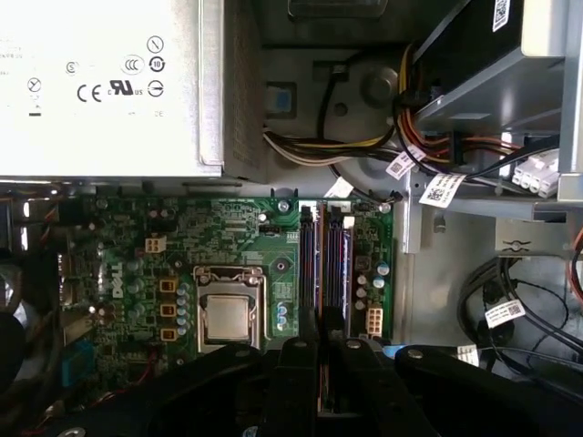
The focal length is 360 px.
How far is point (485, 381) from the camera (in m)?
0.092
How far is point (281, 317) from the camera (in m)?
0.264
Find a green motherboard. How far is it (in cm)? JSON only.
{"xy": [175, 277], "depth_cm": 26.2}
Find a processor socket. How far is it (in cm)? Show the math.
Position in the image: (231, 291)
Edge pixels: (198, 309), (261, 306)
Span in pixels = sqrt((261 - 198)**2 + (309 - 306)**2) = 63 px
Actual span ~ 4.6 cm
Distance = focal length * actual span / span in pixels = 360 * 4.6 / 63 = 26.3 cm
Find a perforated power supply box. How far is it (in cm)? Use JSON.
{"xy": [128, 88], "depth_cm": 11.3}
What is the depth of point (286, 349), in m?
0.116
